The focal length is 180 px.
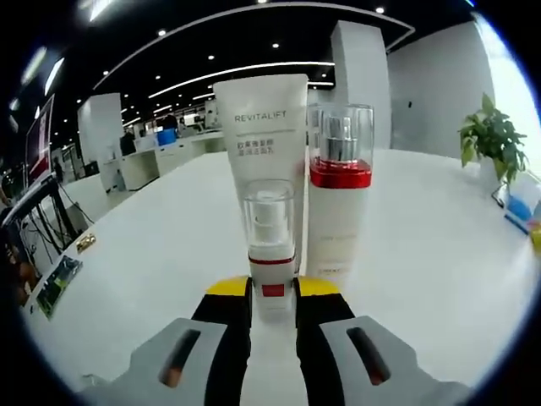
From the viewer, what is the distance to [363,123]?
0.086 m

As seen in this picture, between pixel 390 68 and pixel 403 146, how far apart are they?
1645 mm

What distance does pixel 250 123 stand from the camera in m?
0.093

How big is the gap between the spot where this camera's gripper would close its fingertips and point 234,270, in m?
0.107

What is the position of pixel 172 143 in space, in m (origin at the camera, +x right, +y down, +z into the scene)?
(-1.591, -0.903, 2.463)

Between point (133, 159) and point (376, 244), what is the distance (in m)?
3.806

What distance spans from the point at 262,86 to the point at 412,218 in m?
0.342

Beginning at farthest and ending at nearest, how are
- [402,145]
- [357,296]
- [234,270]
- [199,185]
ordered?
[402,145]
[199,185]
[234,270]
[357,296]

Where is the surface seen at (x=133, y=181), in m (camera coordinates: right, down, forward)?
(-2.725, -0.357, 2.755)

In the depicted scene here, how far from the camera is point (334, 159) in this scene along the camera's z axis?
0.095 m

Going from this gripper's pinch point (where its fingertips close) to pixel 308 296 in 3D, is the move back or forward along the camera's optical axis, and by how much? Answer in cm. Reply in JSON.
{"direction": "back", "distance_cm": 4.4}

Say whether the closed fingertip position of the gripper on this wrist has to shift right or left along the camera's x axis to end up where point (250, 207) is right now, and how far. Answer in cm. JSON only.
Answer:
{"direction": "left", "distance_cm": 2.2}

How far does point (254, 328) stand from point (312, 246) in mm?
98

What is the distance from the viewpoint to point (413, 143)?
2.203 metres

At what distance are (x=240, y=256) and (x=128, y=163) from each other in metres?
3.674

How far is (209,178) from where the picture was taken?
0.568 metres

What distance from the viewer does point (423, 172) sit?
0.502m

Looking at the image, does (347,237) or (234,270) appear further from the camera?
(234,270)

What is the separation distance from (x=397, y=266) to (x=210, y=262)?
0.251m

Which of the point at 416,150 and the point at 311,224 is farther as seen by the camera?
the point at 416,150

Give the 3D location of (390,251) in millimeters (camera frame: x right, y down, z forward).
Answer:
(168, 73, 204)

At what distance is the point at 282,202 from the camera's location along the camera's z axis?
9.3 centimetres

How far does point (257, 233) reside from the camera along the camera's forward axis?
0.095 m

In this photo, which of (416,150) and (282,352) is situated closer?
(282,352)

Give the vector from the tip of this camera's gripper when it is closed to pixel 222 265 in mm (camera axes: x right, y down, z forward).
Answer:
(-76, 31, 92)

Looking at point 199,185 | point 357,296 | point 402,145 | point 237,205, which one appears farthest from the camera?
point 402,145

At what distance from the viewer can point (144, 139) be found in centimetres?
250.5
